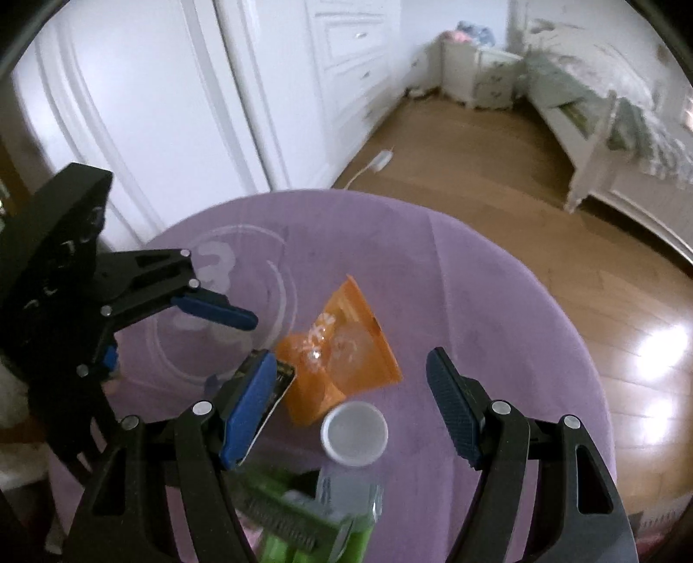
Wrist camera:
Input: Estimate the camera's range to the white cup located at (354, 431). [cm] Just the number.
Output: 14.8
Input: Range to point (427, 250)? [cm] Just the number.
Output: 21.6
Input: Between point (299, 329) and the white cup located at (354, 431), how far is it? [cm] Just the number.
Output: 8.6
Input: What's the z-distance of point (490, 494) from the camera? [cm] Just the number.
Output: 4.1
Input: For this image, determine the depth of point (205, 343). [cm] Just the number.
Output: 20.0
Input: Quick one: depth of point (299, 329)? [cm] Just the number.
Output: 19.7
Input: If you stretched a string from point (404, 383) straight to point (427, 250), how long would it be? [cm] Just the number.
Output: 11.1
